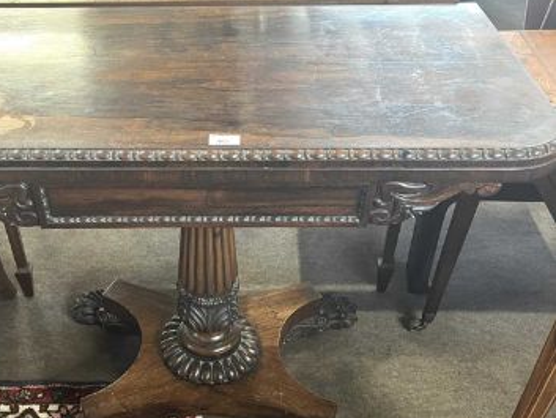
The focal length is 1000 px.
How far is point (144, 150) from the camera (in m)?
1.200
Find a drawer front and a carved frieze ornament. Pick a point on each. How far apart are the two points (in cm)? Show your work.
Drawer front: pixel (202, 205), depth ≈ 125.7 cm
Carved frieze ornament: pixel (418, 197), depth ≈ 122.6 cm
Offset across the image ≈ 26.4 cm
Depth offset = 125.7 − 122.6 = 3.1 cm
Distance = √(offset across the image² + depth offset²) = √(26.4² + 3.1²) = 26.6 cm
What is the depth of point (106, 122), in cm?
124.0
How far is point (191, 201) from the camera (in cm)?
125.3
